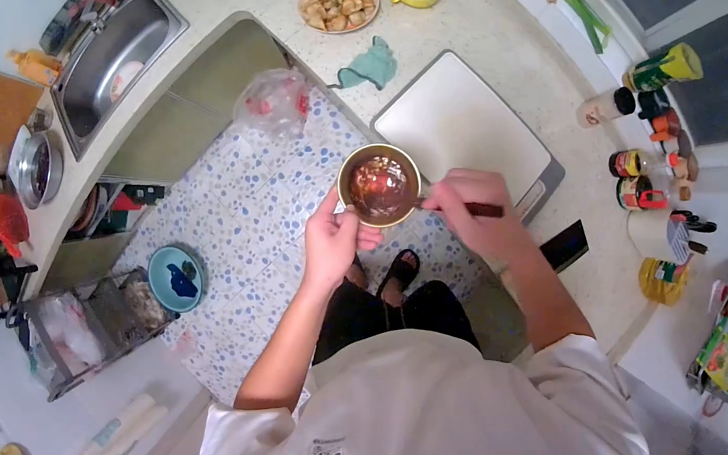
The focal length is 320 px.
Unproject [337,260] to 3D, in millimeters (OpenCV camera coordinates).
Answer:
(-35, 43, 414)

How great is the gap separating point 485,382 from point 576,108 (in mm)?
716

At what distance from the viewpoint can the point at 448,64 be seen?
0.68m

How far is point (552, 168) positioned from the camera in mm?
698

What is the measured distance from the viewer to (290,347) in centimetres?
40.4

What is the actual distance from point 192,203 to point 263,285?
0.56 m

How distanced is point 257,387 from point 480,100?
72.8 centimetres

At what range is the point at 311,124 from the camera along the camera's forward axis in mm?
1469

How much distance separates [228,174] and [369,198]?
46.59 inches

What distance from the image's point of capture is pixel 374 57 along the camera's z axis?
648 mm

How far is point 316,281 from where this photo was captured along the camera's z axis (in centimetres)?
41.2

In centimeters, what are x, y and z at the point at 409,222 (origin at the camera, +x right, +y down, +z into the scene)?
(21.4, -2.2, 151.5)

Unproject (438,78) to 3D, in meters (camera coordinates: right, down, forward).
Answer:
(0.179, -0.343, 0.676)

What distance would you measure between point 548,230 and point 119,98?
121.5 centimetres

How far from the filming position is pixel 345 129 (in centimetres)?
143.5

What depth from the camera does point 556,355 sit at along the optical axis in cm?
33.1

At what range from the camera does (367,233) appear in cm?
46.3

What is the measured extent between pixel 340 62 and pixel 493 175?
1.700 feet
